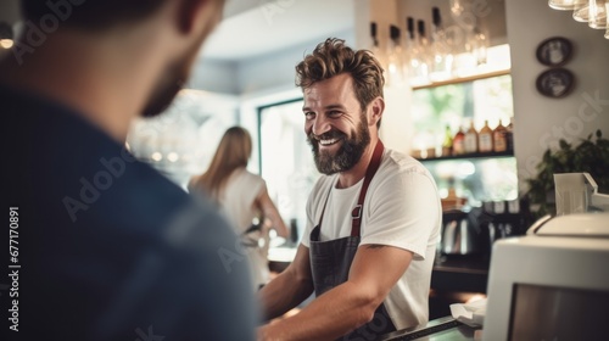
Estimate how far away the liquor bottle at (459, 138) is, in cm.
386.9
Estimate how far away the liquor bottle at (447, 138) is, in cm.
400.8
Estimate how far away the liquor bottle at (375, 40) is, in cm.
379.3
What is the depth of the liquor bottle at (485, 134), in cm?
371.6
